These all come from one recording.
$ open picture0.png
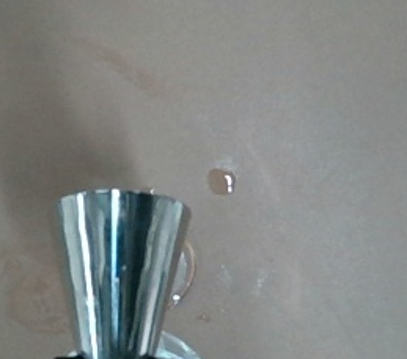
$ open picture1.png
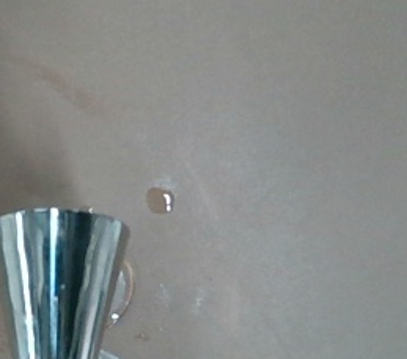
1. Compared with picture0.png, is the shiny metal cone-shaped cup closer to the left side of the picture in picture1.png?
yes
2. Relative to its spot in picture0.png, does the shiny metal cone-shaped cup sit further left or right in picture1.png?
left
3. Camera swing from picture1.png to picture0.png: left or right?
left
